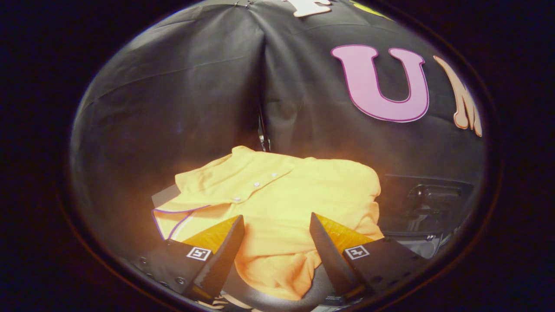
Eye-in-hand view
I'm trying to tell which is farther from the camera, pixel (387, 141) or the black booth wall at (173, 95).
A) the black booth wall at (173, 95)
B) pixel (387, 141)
B)
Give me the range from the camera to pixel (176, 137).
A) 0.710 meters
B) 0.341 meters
B)
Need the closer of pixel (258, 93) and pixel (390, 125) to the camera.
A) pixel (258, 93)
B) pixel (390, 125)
B)
